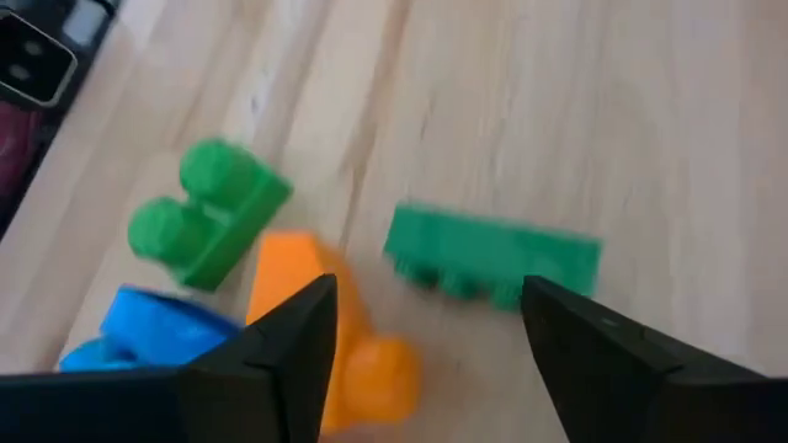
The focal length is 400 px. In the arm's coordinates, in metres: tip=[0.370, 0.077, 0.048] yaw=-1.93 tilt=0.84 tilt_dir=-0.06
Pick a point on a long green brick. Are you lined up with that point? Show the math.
Long green brick: at (493, 257)
Spot straight below the gripper: (460, 320)
Offset right in the image ≈ 0.015 m
Offset up in the image ≈ 0.014 m
Image right, in the arm's axes = (cos(yaw), sin(yaw)) = (cos(-1.93), sin(-1.93)) = (-0.352, -0.936)
Image up, in the arm's axes = (-sin(yaw), cos(yaw)) = (0.936, -0.352)
Move = offset right · image right + offset up · image up = 0.015 · (-0.352, -0.936) + 0.014 · (0.936, -0.352) = (0.008, -0.019) m
Goal = tip + move = (0.370, 0.077) + (0.008, -0.019) = (0.378, 0.058) m
Length of the move = √(0.008² + (-0.019)²) = 0.021 m
Lined up (within 0.02 m)? 0.021 ≥ 0.02, so no
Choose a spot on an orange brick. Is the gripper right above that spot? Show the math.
Orange brick: at (379, 378)
Spot straight below the gripper: (460, 320)
Offset right in the image ≈ -0.020 m
Offset up in the image ≈ -0.020 m
Image right, in the arm's axes = (cos(yaw), sin(yaw)) = (cos(-1.93), sin(-1.93)) = (-0.352, -0.936)
Image up, in the arm's axes = (-sin(yaw), cos(yaw)) = (0.936, -0.352)
Move = offset right · image right + offset up · image up = -0.020 · (-0.352, -0.936) + (-0.020) · (0.936, -0.352) = (-0.012, 0.026) m
Goal = tip + move = (0.370, 0.077) + (-0.012, 0.026) = (0.358, 0.103) m
Length of the move = √((-0.012)² + 0.026²) = 0.029 m
Lined up (within 0.02 m)? 0.029 ≥ 0.02, so no
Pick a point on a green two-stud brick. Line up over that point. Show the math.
Green two-stud brick: at (211, 222)
Spot straight below the gripper: (460, 320)
Offset right in the image ≈ -0.099 m
Offset up in the image ≈ 0.043 m
Image right, in the arm's axes = (cos(yaw), sin(yaw)) = (cos(-1.93), sin(-1.93)) = (-0.352, -0.936)
Image up, in the arm's axes = (-sin(yaw), cos(yaw)) = (0.936, -0.352)
Move = offset right · image right + offset up · image up = -0.099 · (-0.352, -0.936) + 0.043 · (0.936, -0.352) = (0.075, 0.078) m
Goal = tip + move = (0.370, 0.077) + (0.075, 0.078) = (0.445, 0.155) m
Length of the move = √(0.075² + 0.078²) = 0.108 m
Lined up before moving (within 0.02 m)? 0.108 ≥ 0.02, so no
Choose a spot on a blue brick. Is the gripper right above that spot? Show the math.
Blue brick: at (149, 331)
Spot straight below the gripper: (460, 320)
Offset right in the image ≈ -0.107 m
Offset up in the image ≈ -0.004 m
Image right, in the arm's axes = (cos(yaw), sin(yaw)) = (cos(-1.93), sin(-1.93)) = (-0.352, -0.936)
Image up, in the arm's axes = (-sin(yaw), cos(yaw)) = (0.936, -0.352)
Move = offset right · image right + offset up · image up = -0.107 · (-0.352, -0.936) + (-0.004) · (0.936, -0.352) = (0.034, 0.102) m
Goal = tip + move = (0.370, 0.077) + (0.034, 0.102) = (0.404, 0.179) m
Length of the move = √(0.034² + 0.102²) = 0.108 m
Lined up (within 0.02 m)? 0.108 ≥ 0.02, so no
